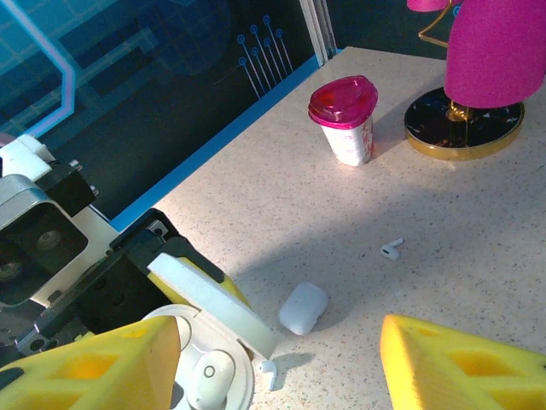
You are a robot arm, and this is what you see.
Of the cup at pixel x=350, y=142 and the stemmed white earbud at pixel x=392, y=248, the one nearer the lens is the stemmed white earbud.
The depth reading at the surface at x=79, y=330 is 15.2 cm.
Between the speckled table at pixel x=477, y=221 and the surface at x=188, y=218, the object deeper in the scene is the surface at x=188, y=218.
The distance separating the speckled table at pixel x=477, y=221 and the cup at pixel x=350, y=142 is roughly 19.1 cm.
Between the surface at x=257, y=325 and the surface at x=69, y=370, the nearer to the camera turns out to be the surface at x=69, y=370.
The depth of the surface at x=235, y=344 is 13.3 cm.
